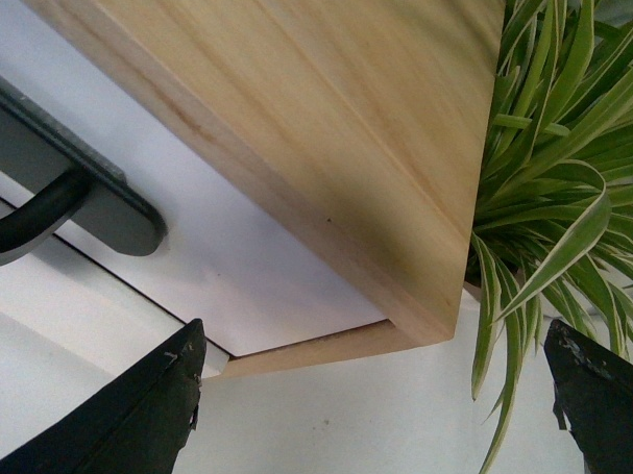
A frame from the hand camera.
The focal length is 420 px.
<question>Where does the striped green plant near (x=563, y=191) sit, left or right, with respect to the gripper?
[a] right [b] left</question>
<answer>[a] right</answer>
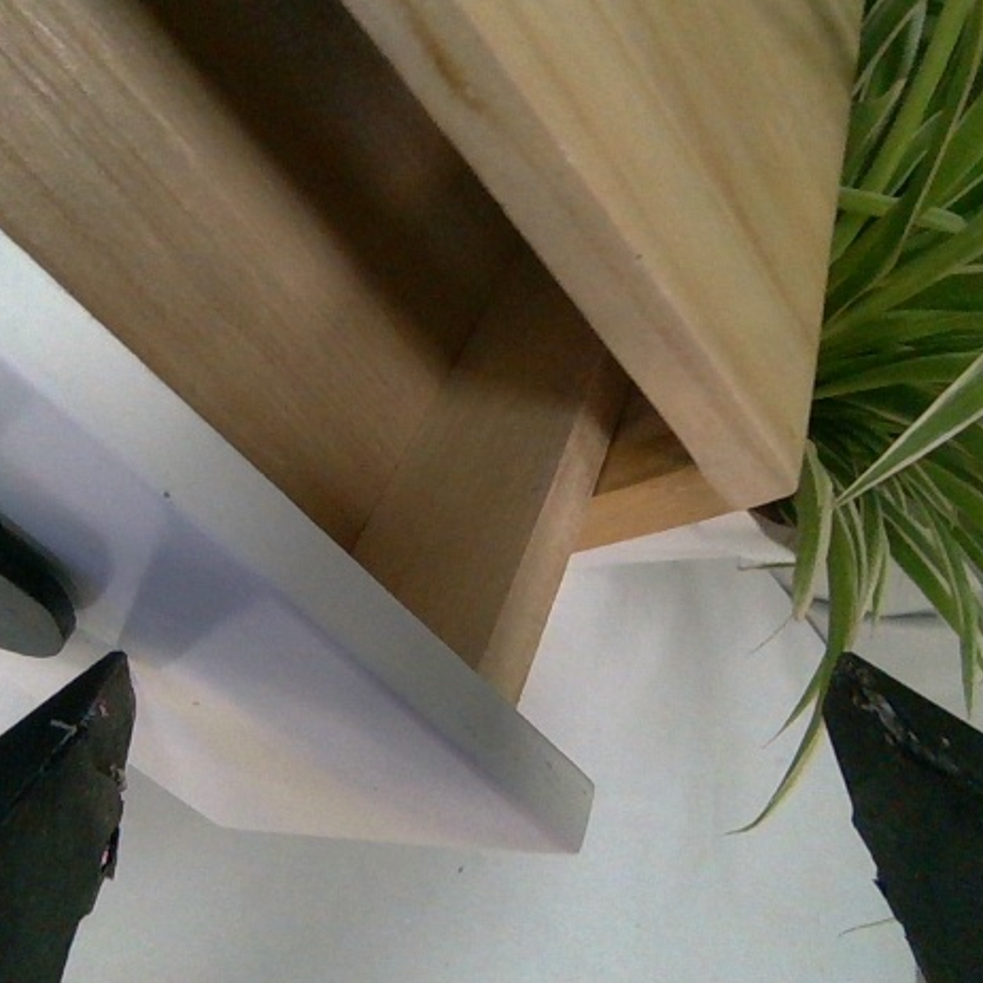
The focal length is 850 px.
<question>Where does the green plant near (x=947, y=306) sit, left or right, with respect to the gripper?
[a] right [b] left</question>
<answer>[a] right</answer>
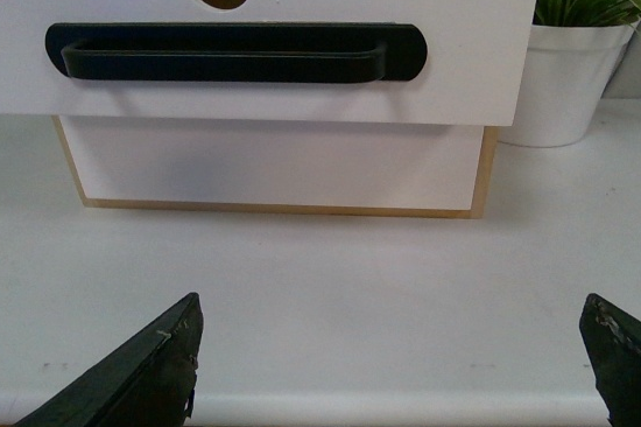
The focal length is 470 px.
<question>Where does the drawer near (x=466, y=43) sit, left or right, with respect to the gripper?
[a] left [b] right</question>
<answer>[b] right</answer>
